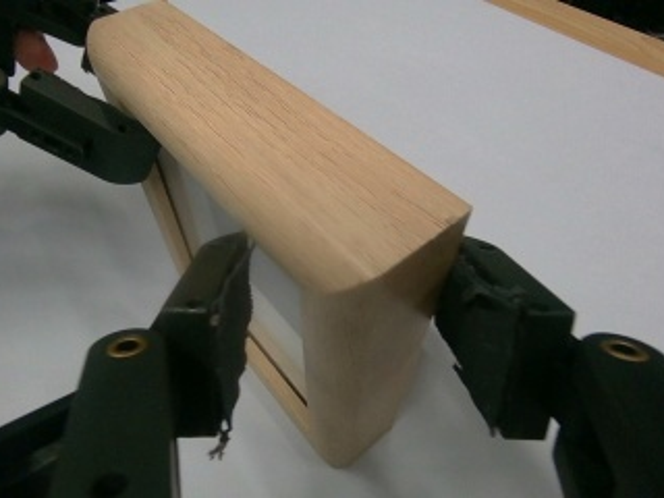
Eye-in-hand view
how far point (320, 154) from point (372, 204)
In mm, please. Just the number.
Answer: 16
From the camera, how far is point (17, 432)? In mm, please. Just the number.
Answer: 57
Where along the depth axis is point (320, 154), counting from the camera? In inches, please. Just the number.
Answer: 3.3
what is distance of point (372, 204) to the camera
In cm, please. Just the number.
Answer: 7.7
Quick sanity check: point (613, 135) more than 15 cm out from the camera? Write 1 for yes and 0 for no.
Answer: 1
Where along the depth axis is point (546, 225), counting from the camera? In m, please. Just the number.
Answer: 0.242
